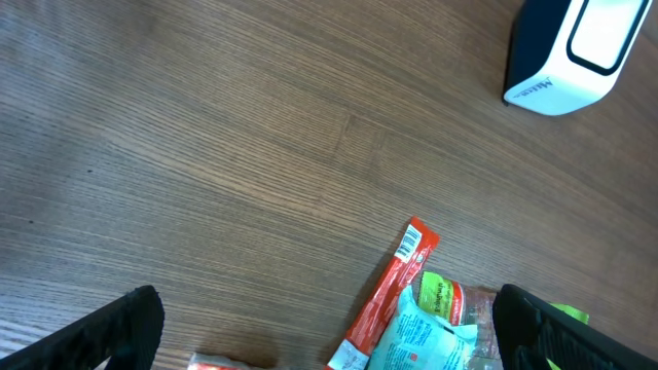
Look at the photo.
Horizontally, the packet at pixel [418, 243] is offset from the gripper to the right.
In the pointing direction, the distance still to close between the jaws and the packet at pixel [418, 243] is 7.2 inches.
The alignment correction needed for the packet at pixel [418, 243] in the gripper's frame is 3.3 inches to the right and 4.3 inches down.
